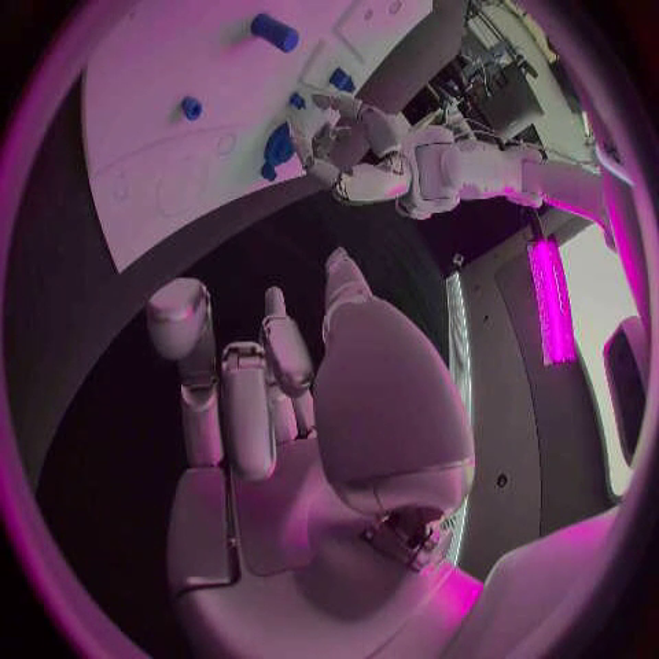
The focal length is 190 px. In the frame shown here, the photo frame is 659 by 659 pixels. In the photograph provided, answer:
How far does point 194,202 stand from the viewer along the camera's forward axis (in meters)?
0.17

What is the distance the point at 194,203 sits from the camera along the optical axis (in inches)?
6.97

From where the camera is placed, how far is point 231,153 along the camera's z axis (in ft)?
0.55

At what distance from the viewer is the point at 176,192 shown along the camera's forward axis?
14.0 centimetres

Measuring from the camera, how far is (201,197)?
179 millimetres

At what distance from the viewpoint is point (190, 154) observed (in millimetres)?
121

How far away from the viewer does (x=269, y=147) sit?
0.20 m
